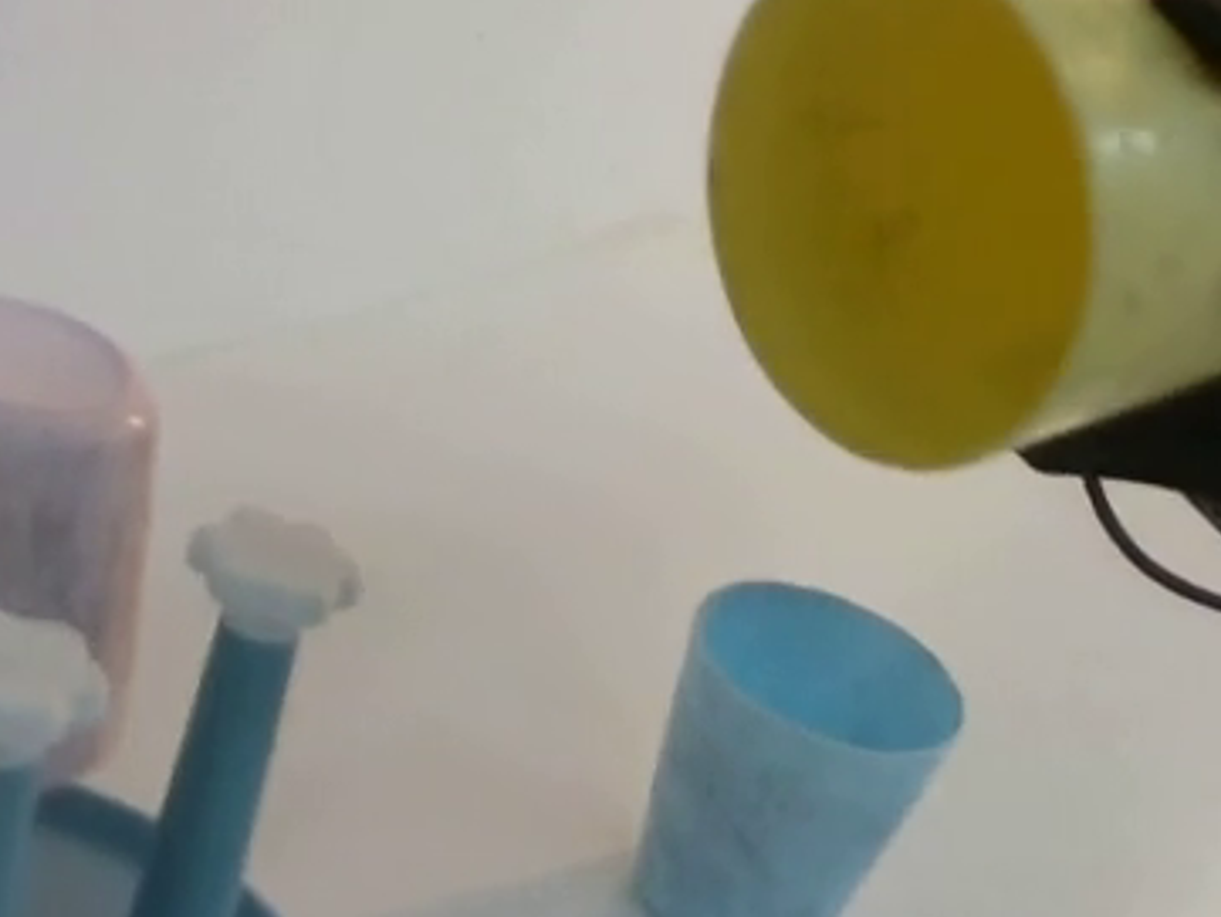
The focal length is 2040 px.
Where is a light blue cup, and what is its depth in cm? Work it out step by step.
Pixel: (820, 746)
Edge pixels: (669, 724), (890, 834)
Size in the image = sqrt((890 - 669)^2 + (834 - 724)^2) = 247 px
True size ≈ 7.0 cm
Distance from the camera = focal length * true size / size in the image = 2040 * 7.0 / 247 = 57.8 cm
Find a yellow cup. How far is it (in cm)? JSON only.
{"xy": [999, 218], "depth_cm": 28.7}
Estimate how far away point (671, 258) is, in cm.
107.2
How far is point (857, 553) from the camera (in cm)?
84.7
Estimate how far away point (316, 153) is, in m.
0.81
